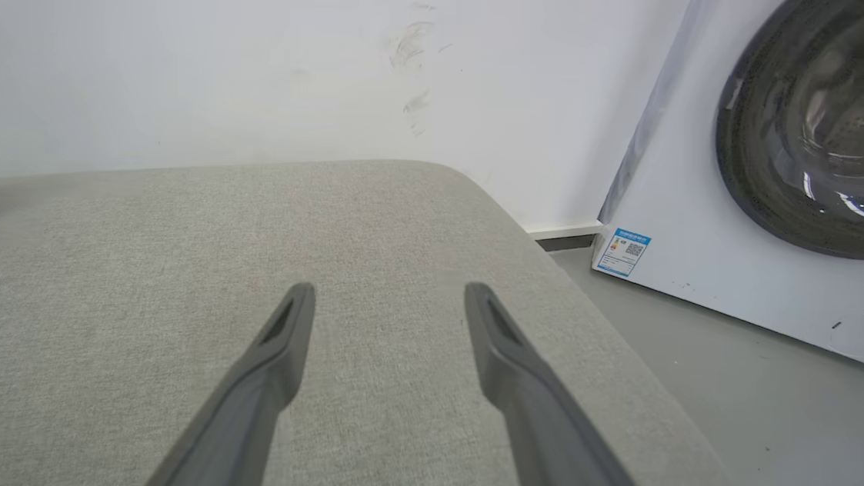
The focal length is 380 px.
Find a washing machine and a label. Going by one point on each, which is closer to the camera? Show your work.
Washing machine: at (781, 154), depth ≈ 60.6 cm
Label: at (622, 251), depth ≈ 83.5 cm
Compare the depths: 60.6 < 83.5
Closer to the camera: washing machine
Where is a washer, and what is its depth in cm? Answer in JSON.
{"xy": [696, 231], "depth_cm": 74.1}
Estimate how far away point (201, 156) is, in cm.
63.4
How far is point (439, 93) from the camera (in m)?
0.68
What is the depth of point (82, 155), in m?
0.59
